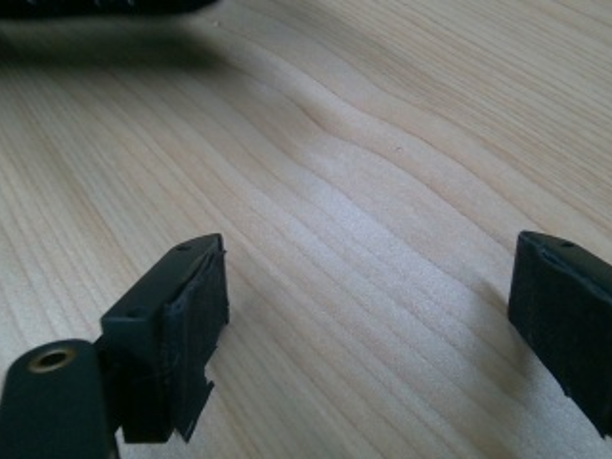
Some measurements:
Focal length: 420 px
Estimate how far from the lens the spot at (x=132, y=234) is.
119 millimetres
Between the spot at (x=253, y=253) and the spot at (x=268, y=303), what's the distance?
15 millimetres
Tell me the distance from the viewpoint to the spot at (x=253, y=253).
114 millimetres
At what distance from the camera does the spot at (x=347, y=394) appear?
95 millimetres
I'm wondering how far the spot at (x=565, y=209) is from the spot at (x=402, y=155).
50 millimetres
How far does the spot at (x=402, y=155) lie from the point of view of this shot?
129 millimetres
Can you tell how far the spot at (x=268, y=303) is from the camera?
107 millimetres
